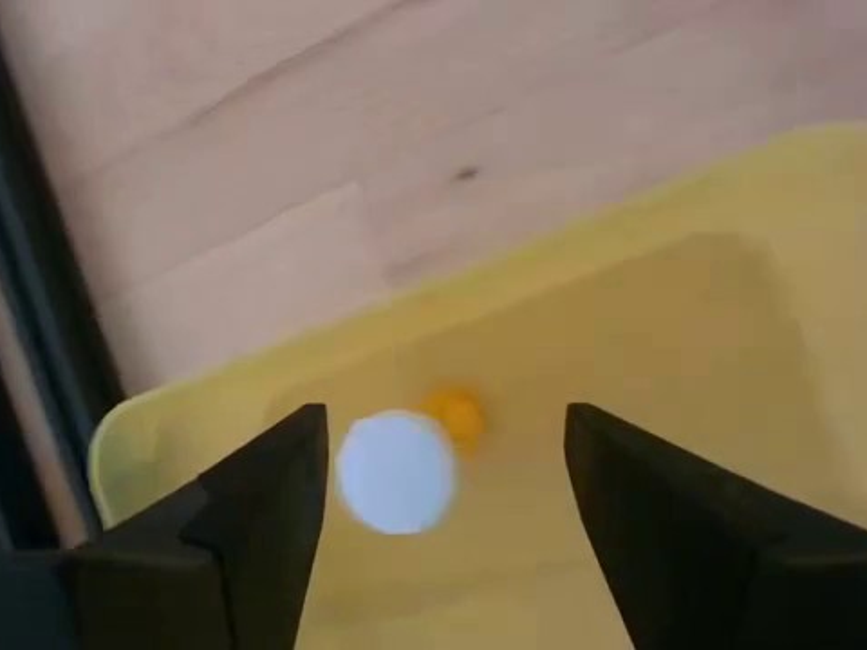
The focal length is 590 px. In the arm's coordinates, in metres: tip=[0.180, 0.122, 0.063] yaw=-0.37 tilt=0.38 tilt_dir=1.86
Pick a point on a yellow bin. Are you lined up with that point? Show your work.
Yellow bin: pixel (743, 309)
Going straight down, the gripper lands at: (488, 379)
Offset right in the image ~ 0.071 m
Offset up in the image ~ 0.022 m
Image right, in the arm's axes = (cos(yaw), sin(yaw)) = (cos(-0.37), sin(-0.37)) = (0.932, -0.362)
Image up, in the arm's axes = (-sin(yaw), cos(yaw)) = (0.362, 0.932)
Move = offset right * image right + offset up * image up = 0.071 * (0.932, -0.362) + 0.022 * (0.362, 0.932) = (0.074, -0.005) m
Target = tip + move = (0.180, 0.122) + (0.074, -0.005) = (0.254, 0.117) m
Length of the move = sqrt(0.074**2 + (-0.005)**2) = 0.074 m
Lined up (within 0.02 m)? 0.074 >= 0.02, so no
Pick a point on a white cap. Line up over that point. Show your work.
White cap: pixel (394, 459)
Going straight down, the gripper lands at: (488, 379)
Offset right in the image ~ -0.014 m
Offset up in the image ~ -0.010 m
Image right, in the arm's axes = (cos(yaw), sin(yaw)) = (cos(-0.37), sin(-0.37)) = (0.932, -0.362)
Image up, in the arm's axes = (-sin(yaw), cos(yaw)) = (0.362, 0.932)
Move = offset right * image right + offset up * image up = -0.014 * (0.932, -0.362) + (-0.010) * (0.362, 0.932) = (-0.017, -0.004) m
Target = tip + move = (0.180, 0.122) + (-0.017, -0.004) = (0.163, 0.118) m
Length of the move = sqrt((-0.017)**2 + (-0.004)**2) = 0.017 m
Lined up already (within 0.02 m)? 0.017 < 0.02, so yes
